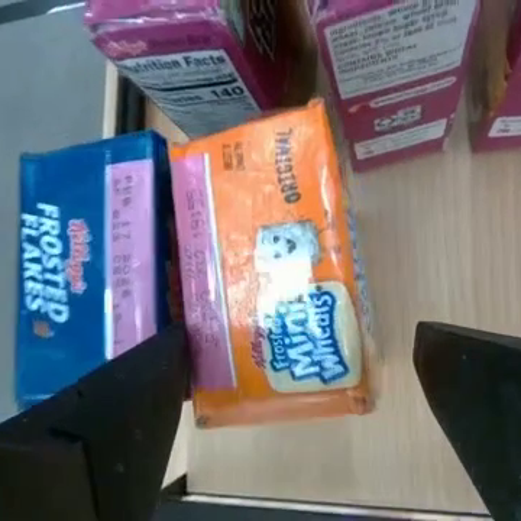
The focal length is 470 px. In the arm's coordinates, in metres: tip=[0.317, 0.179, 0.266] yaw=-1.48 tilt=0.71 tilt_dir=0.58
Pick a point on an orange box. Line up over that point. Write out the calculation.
Orange box: pixel (281, 275)
Spot straight below the gripper: (299, 346)
Error right in the picture: about 0.002 m
Error up in the picture: about 0.014 m
Picture right, in the arm's axes = (cos(yaw), sin(yaw)) = (cos(-1.48), sin(-1.48)) = (0.091, -0.996)
Picture up, in the arm's axes = (-sin(yaw), cos(yaw)) = (0.996, 0.091)
Move = error right * picture right + error up * picture up = 0.002 * (0.091, -0.996) + 0.014 * (0.996, 0.091) = (0.014, -0.001) m
Target = tip + move = (0.317, 0.179) + (0.014, -0.001) = (0.331, 0.178) m
Distance to move = sqrt(0.014^2 + (-0.001)^2) = 0.014 m
Lined up before moving (within 0.02 m)? 0.014 < 0.02, so yes
